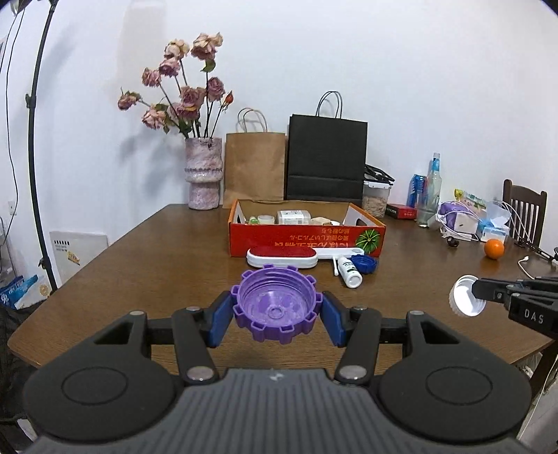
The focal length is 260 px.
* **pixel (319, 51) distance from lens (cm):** 77.0
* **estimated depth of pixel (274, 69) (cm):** 79.6
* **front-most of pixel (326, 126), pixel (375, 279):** pixel (375, 279)
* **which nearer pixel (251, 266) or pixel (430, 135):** pixel (251, 266)
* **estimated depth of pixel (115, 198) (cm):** 93.9
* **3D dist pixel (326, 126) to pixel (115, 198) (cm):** 87.4
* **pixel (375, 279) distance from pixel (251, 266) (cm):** 23.2
